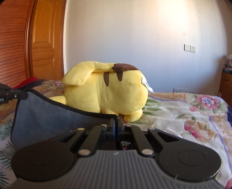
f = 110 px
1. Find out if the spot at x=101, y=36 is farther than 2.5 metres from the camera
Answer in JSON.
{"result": false}
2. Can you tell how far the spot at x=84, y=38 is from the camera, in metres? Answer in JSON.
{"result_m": 1.43}
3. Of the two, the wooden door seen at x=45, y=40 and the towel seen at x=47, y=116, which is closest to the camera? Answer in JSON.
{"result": "towel"}
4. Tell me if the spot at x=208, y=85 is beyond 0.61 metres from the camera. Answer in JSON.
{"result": true}
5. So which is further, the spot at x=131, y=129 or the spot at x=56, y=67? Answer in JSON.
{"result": "spot at x=56, y=67"}
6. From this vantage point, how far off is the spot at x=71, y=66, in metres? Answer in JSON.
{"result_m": 1.69}
